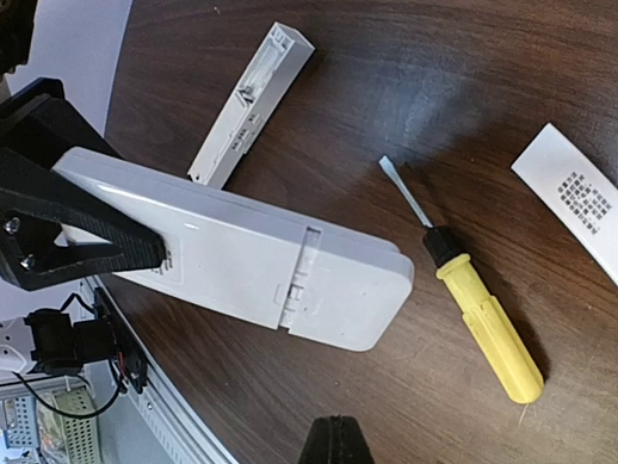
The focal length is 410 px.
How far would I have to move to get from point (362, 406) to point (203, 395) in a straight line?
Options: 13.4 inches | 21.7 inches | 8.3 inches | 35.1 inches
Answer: 8.3 inches
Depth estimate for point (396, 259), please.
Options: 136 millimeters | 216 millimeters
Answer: 136 millimeters
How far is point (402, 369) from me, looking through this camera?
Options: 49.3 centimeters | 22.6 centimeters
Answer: 22.6 centimeters
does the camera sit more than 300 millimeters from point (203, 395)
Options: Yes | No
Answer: Yes
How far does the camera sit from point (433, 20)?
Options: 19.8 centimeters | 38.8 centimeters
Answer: 19.8 centimeters
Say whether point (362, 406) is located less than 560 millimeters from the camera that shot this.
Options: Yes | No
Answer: Yes
